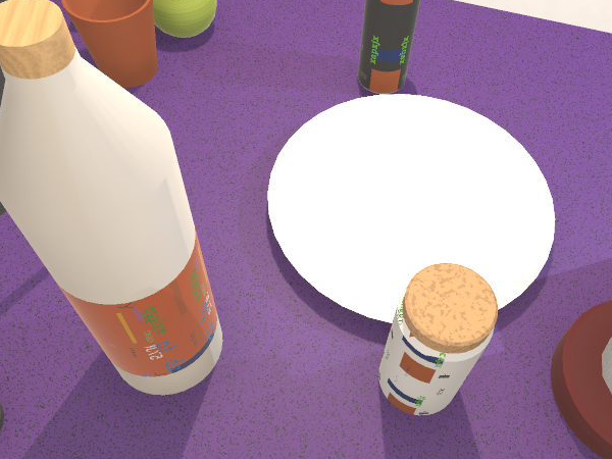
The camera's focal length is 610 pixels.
Is the bottle at (x=100, y=201) nearer the camera than the cup at (x=117, y=38), or is it the reverse?
Answer: bottle
How far into the scene is the can at (x=389, y=21), counting from the camera? Answer in cm. No need to be exact.
Answer: 59
Check if point (x=557, y=28) is closer to camera than the plate at (x=407, y=201). True or false?
Answer: False.
Point (x=428, y=133) or point (x=102, y=293): which one is nearer the camera?
Answer: point (x=102, y=293)
What's nearer the camera in this picture, point (x=342, y=137) or point (x=143, y=373)?
Answer: point (x=143, y=373)
Point (x=67, y=93) and point (x=342, y=64): which one is nearer to the camera?
Answer: point (x=67, y=93)
